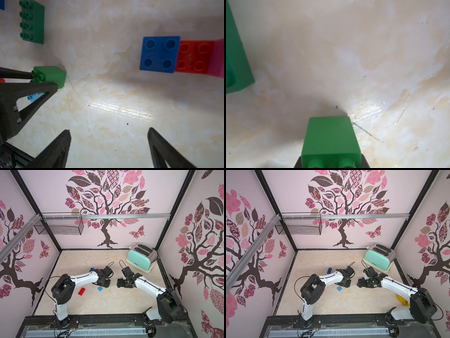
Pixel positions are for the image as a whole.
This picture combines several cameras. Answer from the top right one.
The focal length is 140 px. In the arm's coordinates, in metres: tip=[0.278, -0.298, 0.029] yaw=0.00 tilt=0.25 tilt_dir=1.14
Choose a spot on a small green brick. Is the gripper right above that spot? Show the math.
Small green brick: at (330, 136)
Where the gripper would land: (328, 165)
Gap right in the image ≈ 0.001 m
Gap up in the image ≈ 0.026 m
Image right, in the arm's axes = (cos(yaw), sin(yaw)) = (cos(0.00), sin(0.00)) = (1.000, 0.000)
Image up, in the arm's axes = (-sin(yaw), cos(yaw)) = (0.000, 1.000)
Move = gap right × image right + gap up × image up = 0.001 × (1.000, 0.000) + 0.026 × (0.000, 1.000) = (0.001, 0.026) m
Target = tip + move = (0.278, -0.298) + (0.001, 0.026) = (0.279, -0.272) m
Distance to move = √(0.001² + 0.026²) = 0.026 m
Lined up (within 0.02 m)? 0.026 ≥ 0.02, so no
